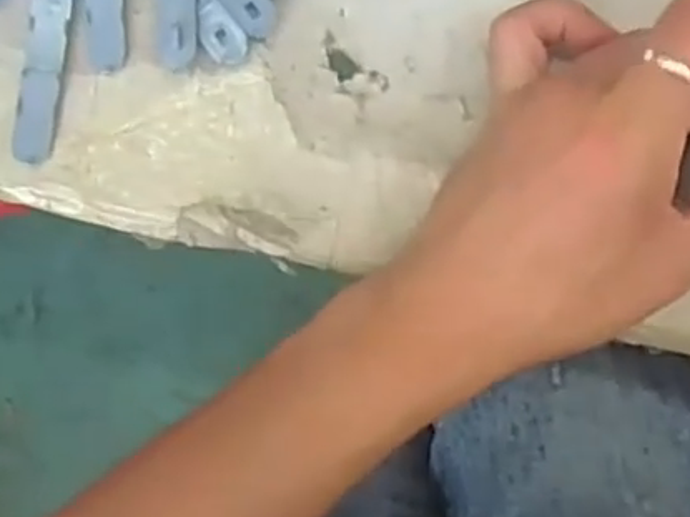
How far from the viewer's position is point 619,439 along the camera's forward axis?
1.429 ft

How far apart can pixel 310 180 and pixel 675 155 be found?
0.426 ft

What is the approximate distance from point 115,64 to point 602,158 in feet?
0.598

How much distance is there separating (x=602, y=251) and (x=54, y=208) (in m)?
0.198

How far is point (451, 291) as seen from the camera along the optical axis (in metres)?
0.298

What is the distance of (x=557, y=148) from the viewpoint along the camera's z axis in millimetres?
279

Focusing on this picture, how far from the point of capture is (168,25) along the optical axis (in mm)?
342

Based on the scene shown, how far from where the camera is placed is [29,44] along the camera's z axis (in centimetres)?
34.6

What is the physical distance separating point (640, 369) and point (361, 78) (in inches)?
7.62

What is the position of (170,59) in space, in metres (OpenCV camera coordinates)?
(-0.065, -0.074, 0.340)

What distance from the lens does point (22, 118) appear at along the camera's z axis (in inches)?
13.66

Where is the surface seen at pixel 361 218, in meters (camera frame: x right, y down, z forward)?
(0.006, -0.015, 0.350)

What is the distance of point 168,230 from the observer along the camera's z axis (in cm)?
34.9

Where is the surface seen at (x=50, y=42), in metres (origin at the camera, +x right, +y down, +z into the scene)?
(-0.112, -0.082, 0.347)

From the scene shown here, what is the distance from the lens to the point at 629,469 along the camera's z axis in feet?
1.426

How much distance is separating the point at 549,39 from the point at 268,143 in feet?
0.353

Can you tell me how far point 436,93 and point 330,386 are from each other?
0.118 metres

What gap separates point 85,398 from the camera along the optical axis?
1.070m
